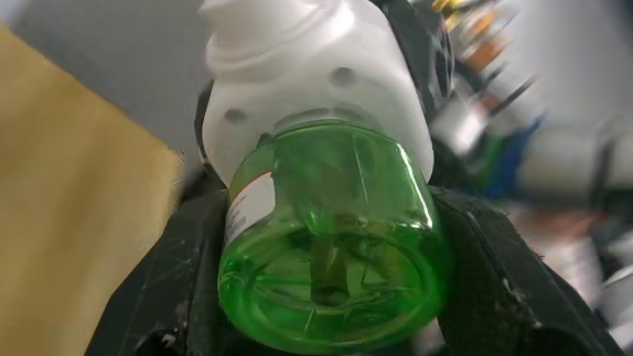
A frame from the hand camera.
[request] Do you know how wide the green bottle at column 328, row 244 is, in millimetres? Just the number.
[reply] 39
